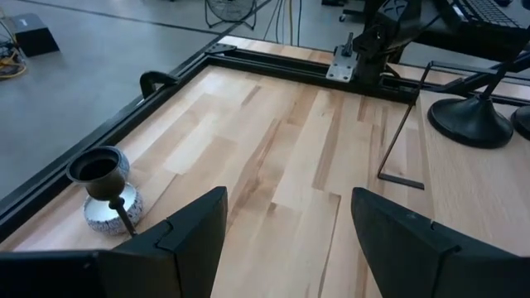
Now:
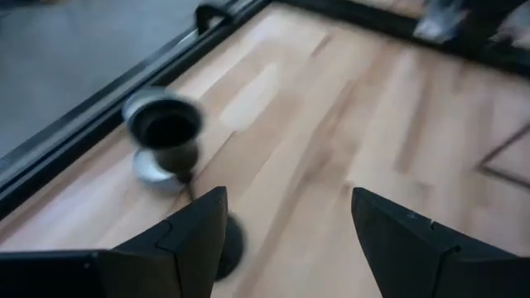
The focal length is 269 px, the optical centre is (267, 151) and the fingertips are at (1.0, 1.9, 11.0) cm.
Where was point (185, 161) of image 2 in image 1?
[112, 189]
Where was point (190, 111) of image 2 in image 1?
[114, 153]
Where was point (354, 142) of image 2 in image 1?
[279, 169]
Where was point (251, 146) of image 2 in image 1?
[191, 185]
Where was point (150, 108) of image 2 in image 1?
[86, 156]
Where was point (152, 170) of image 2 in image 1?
[102, 214]
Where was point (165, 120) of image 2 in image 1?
[96, 162]
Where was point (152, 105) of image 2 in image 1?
[87, 153]
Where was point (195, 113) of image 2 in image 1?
[118, 156]
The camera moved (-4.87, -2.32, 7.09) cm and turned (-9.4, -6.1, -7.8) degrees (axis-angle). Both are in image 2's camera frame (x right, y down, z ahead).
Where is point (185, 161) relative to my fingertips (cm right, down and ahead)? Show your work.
In image 1: (112, 189)
Lens distortion: small
Corrected for the turn = (112, 189) rotated by (9.4, 6.1, 7.8) degrees = (148, 126)
Parallax in x = 148 − 185 = -37 px
Pixels from centre = 148 − 267 = -119 px
Depth = (focal length × move right − pixels from centre × move ahead) / parallax = (269 × (-4.87) − (-119) × 7.09) / (-37) = (-1310.03 − (-843.71)) / (-37) = -466.32 / (-37) = 12.6 cm
Right of the camera = (x − centre x) × depth / focal length = (185 − 267) × 12.6 / 269 = -3.8 cm
Down from the camera = (y − centre y) × depth / focal length = (161 − 151) × 12.6 / 269 = 0.5 cm
Offset = (right, down, depth) − fingertips = (-3.8, 0.5, 12.6) − (1.0, 1.9, 11.0) = (-4.8, -1.4, 1.6) cm
Would the fingertips close on that exact spot? no
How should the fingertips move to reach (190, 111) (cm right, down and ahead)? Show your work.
In image 1: (114, 153)
Lens distortion: small
Corrected for the turn = (114, 153) rotated by (9.4, 6.1, 7.8) degrees = (152, 91)
Parallax in x = 152 − 190 = -38 px
Pixels from centre = 152 − 267 = -115 px
Depth = (focal length × move right − pixels from centre × move ahead) / parallax = (269 × (-4.87) − (-115) × 7.09) / (-38) = (-1310.03 − (-815.35)) / (-38) = -494.68 / (-38) = 13.0 cm
Right of the camera = (x − centre x) × depth / focal length = (190 − 267) × 13.0 / 269 = -3.7 cm
Down from the camera = (y − centre y) × depth / focal length = (111 − 151) × 13.0 / 269 = -1.9 cm
Offset = (right, down, depth) − fingertips = (-3.7, -1.9, 13.0) − (1.0, 1.9, 11.0) = (-4.7, -3.8, 2.0) cm
Would the fingertips close on that exact spot? no
